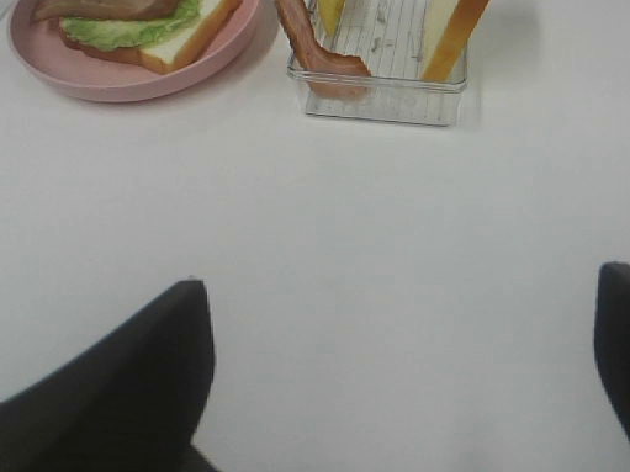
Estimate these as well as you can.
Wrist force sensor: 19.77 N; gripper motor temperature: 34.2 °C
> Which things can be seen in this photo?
A pink plate, bread, lettuce, strips that look like bacon, a clear container, a white surface and dark gripper fingers are in view.
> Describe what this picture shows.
Seen from a gripper's camera, a mostly bare white surface has sandwich ingredients on a plate and in a clear container along its far edge.
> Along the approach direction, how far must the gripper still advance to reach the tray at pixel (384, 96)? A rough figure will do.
339 millimetres.
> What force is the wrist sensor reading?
The wrist force sensor reads 19.77 N.
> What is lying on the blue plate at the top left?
The plate is pink, not blue, and it holds bread, lettuce and what looks like bacon.
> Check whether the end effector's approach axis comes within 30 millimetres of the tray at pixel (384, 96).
No.
